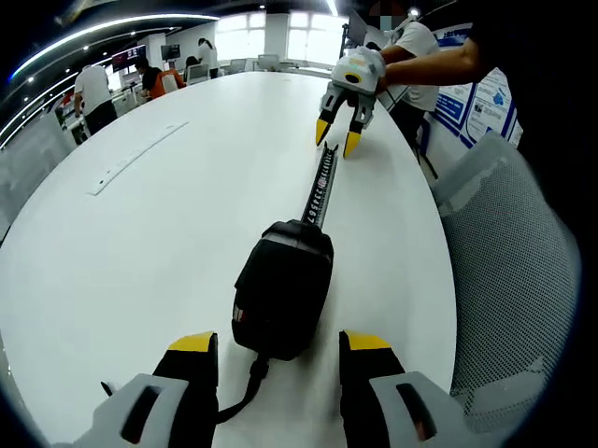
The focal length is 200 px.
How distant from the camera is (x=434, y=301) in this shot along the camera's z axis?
0.562 feet

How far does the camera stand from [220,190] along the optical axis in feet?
0.792

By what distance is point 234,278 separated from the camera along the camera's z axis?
0.569 ft

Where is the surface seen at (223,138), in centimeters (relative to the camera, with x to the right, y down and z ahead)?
(-12.7, -19.1, 33.6)

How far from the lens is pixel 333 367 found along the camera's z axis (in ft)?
0.435

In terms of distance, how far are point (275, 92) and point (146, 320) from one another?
81.1 centimetres

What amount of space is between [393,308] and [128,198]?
0.375 meters

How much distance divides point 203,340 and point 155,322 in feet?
0.302

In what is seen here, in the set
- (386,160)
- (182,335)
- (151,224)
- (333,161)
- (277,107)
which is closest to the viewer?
(182,335)

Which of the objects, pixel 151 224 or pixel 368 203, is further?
pixel 368 203

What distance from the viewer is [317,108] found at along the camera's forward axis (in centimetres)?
51.8

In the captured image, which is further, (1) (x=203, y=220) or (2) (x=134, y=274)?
(1) (x=203, y=220)

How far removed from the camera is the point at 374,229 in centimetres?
22.6

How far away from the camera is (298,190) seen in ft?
0.833

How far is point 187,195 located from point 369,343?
0.254 m

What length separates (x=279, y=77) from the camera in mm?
964

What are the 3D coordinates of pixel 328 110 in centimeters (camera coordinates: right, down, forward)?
(6.8, -21.8, 28.8)

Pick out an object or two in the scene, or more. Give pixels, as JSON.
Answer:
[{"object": "mesh chair", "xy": [509, 243]}]
